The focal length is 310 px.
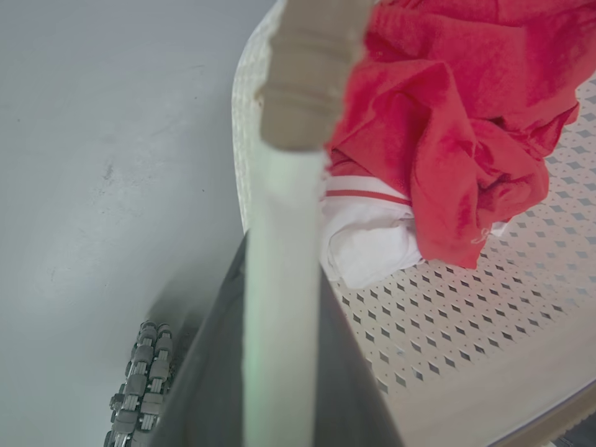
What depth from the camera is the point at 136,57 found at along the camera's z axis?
36.0 cm

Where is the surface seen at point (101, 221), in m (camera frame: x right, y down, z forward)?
(-0.276, -0.002, 0.411)

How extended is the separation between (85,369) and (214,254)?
0.290 meters

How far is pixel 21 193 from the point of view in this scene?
0.374 metres

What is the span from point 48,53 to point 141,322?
1.296 ft

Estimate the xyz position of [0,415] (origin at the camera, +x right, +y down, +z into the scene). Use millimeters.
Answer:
(-498, 325, 466)

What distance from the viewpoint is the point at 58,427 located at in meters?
0.500

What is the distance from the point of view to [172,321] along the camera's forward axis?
48.9 centimetres

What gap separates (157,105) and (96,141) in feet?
0.303

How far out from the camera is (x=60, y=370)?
468 millimetres

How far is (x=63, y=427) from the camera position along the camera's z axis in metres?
0.503

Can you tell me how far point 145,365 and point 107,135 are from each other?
0.318 meters

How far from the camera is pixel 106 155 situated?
15.19 inches

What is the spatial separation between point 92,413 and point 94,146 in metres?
0.462

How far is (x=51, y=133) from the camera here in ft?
1.188

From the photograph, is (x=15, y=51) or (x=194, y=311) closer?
(x=15, y=51)

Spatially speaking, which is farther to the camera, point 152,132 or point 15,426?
point 15,426

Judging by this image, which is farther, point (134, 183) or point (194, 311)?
point (194, 311)

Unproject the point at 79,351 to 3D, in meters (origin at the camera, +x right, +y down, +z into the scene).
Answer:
(-0.348, 0.204, 0.464)

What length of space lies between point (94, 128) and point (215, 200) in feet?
0.596

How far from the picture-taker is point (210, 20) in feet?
1.185
